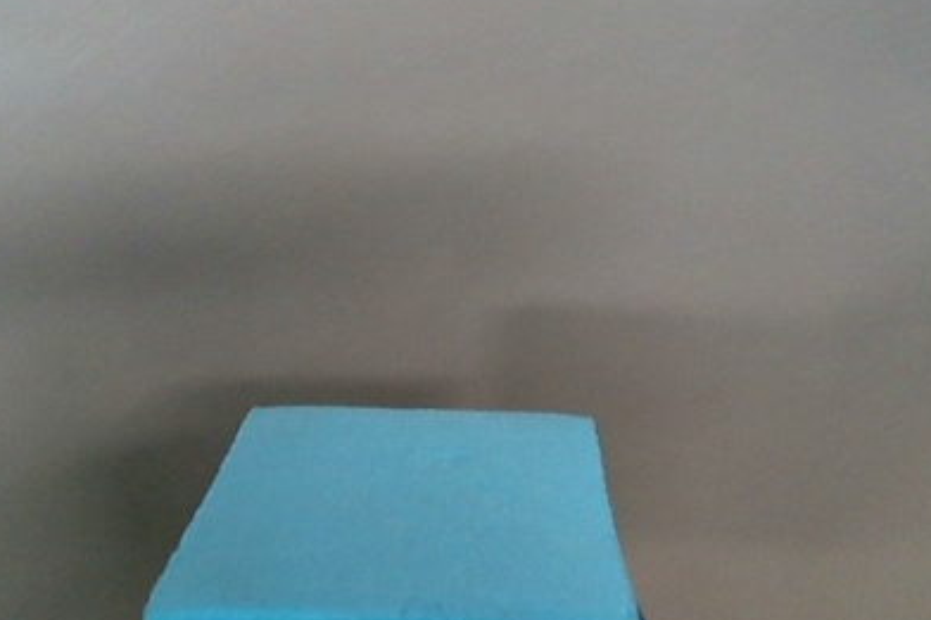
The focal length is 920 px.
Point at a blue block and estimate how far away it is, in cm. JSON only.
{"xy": [395, 616], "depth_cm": 10.7}
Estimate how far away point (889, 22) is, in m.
0.204
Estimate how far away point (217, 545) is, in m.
0.120
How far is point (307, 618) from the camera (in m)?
0.107
